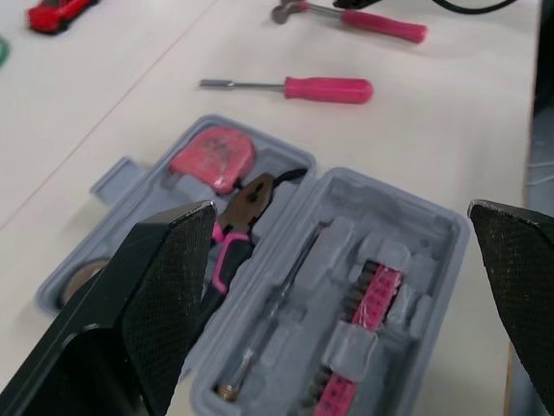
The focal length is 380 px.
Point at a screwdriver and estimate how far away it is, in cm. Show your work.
Position in the image: (318, 88)
Edges: (200, 85), (371, 91)
Size in the image = √((371 - 200)² + (91 - 85)²) = 171 px
Physical size ≈ 17.8 cm
Distance from the camera = focal length · physical size / size in the image = 380 · 17.8 / 171 = 39.6 cm
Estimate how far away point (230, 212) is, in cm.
29.2
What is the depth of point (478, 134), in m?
0.371
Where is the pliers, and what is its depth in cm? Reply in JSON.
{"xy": [235, 223], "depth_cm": 28.7}
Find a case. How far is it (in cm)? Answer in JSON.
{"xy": [370, 222], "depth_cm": 29.6}
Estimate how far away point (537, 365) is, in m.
0.074
